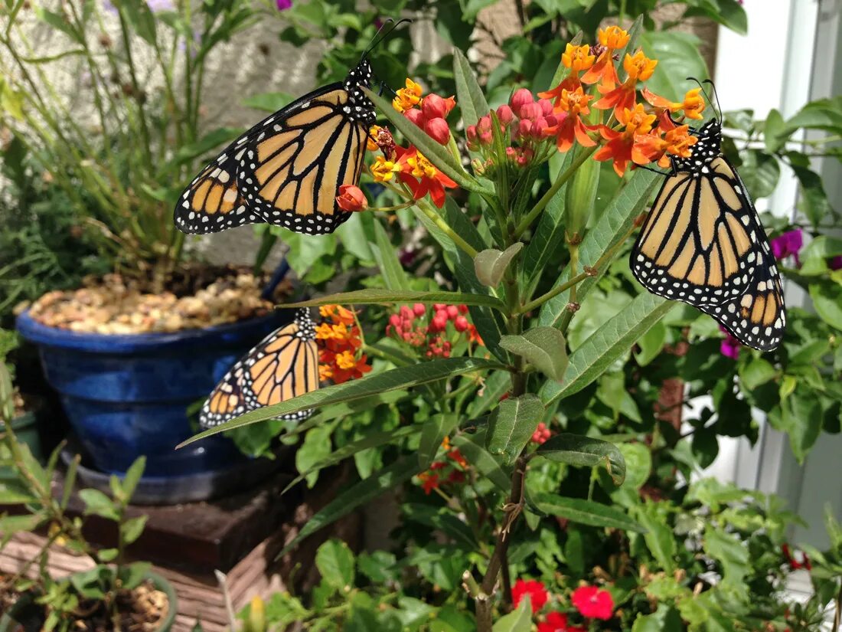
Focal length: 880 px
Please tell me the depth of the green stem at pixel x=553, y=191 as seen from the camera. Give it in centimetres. 20 centimetres
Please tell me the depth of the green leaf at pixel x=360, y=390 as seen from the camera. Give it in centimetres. 20 centimetres
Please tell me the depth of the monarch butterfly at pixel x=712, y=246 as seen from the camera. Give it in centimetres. 22 centimetres
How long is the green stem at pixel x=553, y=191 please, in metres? 0.03 metres
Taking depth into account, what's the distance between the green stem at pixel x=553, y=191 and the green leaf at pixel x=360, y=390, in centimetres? 6 centimetres
